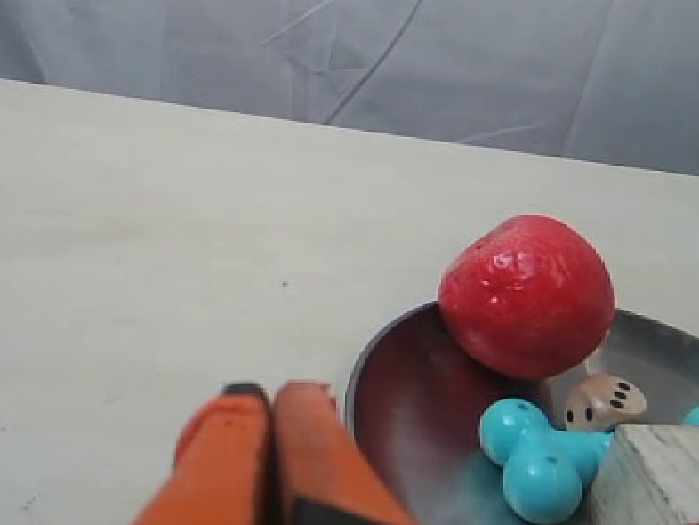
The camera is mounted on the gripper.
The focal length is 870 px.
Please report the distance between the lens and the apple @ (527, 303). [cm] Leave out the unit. 41.2
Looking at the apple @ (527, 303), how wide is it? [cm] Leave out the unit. 7.9
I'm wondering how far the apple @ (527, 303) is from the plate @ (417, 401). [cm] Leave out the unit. 7.0
